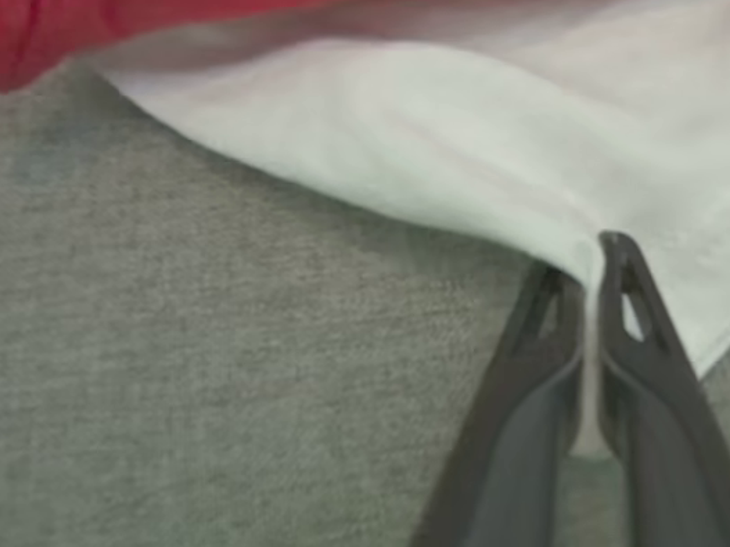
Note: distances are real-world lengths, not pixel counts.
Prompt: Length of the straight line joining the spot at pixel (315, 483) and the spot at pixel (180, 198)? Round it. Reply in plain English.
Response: The estimated distance from the spot at pixel (180, 198) to the spot at pixel (315, 483) is 5 cm.

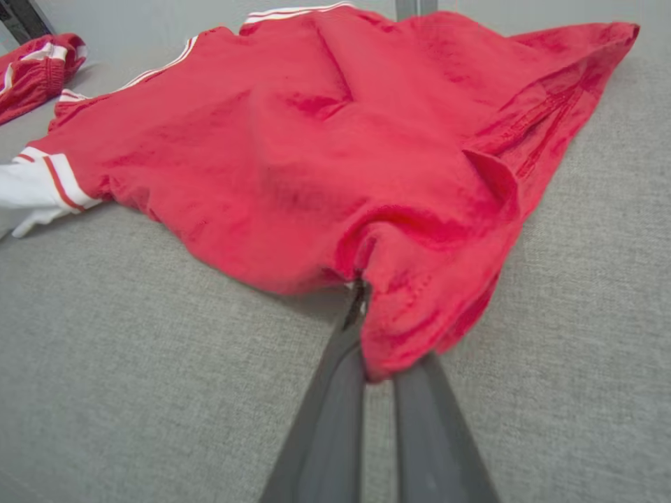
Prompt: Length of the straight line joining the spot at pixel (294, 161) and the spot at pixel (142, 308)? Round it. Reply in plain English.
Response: The estimated distance from the spot at pixel (142, 308) to the spot at pixel (294, 161) is 11 cm.

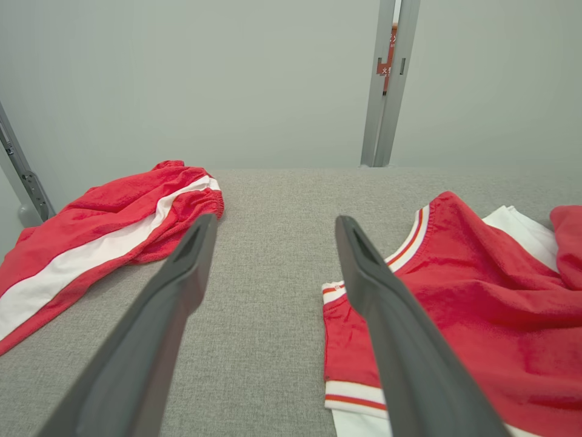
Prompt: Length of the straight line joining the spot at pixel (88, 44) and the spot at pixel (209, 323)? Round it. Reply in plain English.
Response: The estimated distance from the spot at pixel (209, 323) to the spot at pixel (88, 44) is 75 cm.

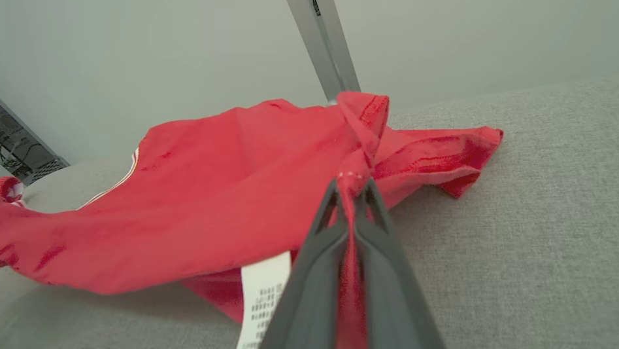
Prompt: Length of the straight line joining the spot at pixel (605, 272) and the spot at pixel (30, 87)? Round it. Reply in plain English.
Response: The estimated distance from the spot at pixel (30, 87) to the spot at pixel (605, 272) is 121 cm.

